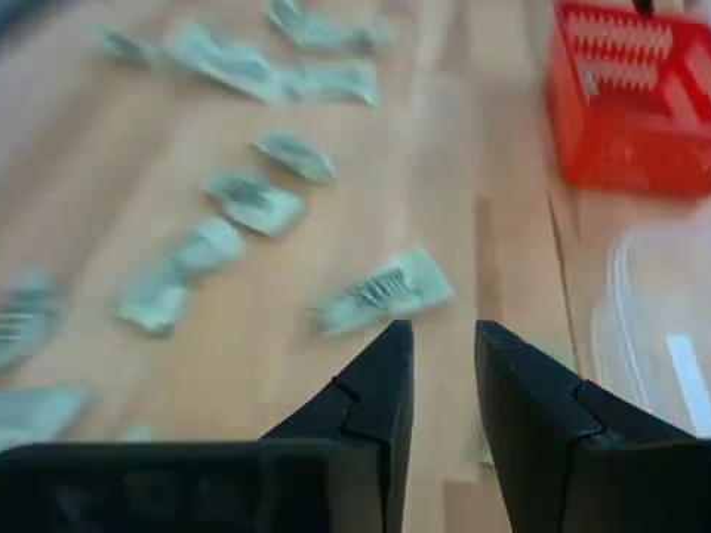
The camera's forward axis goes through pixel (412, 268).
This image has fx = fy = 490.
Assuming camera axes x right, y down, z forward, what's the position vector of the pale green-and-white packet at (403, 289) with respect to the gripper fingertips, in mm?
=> (-13, -8, 105)
